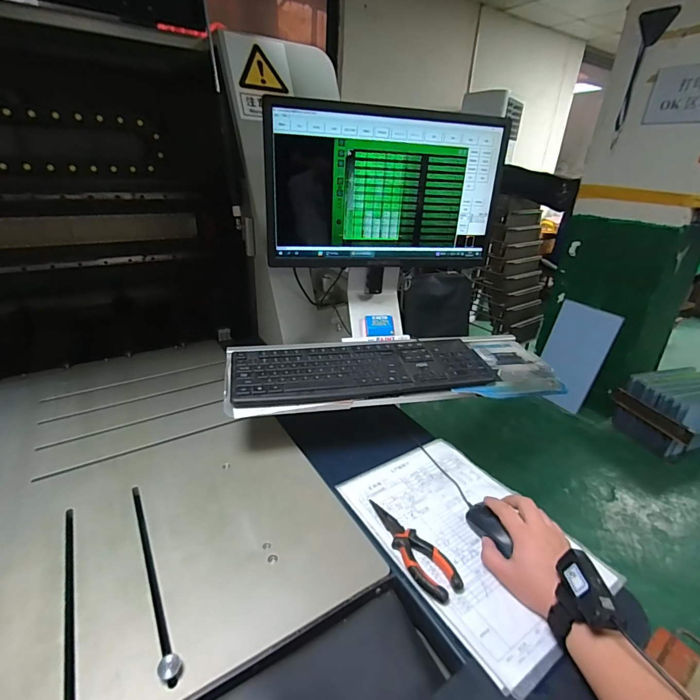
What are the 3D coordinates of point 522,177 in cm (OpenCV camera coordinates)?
(104.8, -104.8, 237.7)

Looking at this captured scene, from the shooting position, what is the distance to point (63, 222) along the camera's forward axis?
1018mm

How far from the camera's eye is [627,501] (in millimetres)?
1781

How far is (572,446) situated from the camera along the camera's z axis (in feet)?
7.027

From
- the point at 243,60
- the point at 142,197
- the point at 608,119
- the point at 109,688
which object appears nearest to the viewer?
the point at 109,688

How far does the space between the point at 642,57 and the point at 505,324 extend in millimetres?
1476

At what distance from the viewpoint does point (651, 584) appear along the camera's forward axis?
140.8 cm

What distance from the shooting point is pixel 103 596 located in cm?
42.5

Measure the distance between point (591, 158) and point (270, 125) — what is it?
216.6 centimetres

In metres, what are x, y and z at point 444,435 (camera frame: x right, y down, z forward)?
(0.510, 0.463, 2.116)

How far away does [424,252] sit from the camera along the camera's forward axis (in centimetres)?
76.8

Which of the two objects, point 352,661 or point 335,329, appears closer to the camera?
point 352,661

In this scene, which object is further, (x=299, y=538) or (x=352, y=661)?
(x=299, y=538)

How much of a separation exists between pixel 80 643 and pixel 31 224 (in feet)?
3.341

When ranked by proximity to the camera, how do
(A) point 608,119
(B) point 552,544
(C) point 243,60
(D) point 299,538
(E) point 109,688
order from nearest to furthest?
(E) point 109,688 → (B) point 552,544 → (D) point 299,538 → (C) point 243,60 → (A) point 608,119

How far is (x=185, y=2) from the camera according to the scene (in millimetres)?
929

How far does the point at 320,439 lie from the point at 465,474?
244mm

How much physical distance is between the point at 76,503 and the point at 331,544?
1.158 feet

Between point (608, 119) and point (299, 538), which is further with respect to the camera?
point (608, 119)

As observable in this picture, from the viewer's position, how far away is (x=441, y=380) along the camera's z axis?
667mm

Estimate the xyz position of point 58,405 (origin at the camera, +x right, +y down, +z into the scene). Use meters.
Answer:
(-0.544, 0.104, 0.732)

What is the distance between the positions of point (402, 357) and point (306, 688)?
47.7cm

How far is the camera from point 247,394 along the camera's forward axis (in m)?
0.591
